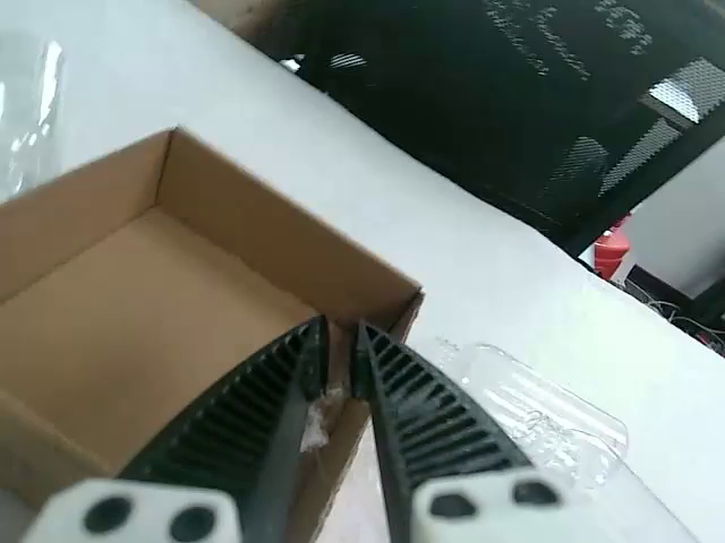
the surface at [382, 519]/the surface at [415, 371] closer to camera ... The surface at [415, 371]
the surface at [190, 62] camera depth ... 402 millimeters
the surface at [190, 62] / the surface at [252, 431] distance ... 383 millimeters
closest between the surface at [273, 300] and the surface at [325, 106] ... The surface at [273, 300]
